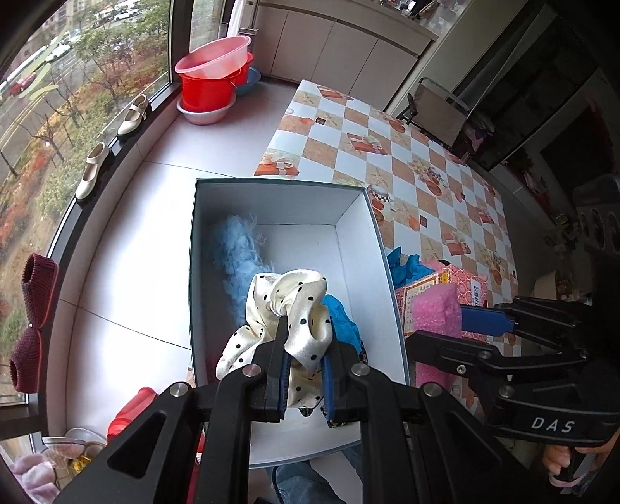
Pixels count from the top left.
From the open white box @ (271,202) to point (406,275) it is 23cm.
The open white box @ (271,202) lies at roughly 28cm from the camera.
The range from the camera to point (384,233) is 40cm.
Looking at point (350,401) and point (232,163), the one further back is point (232,163).
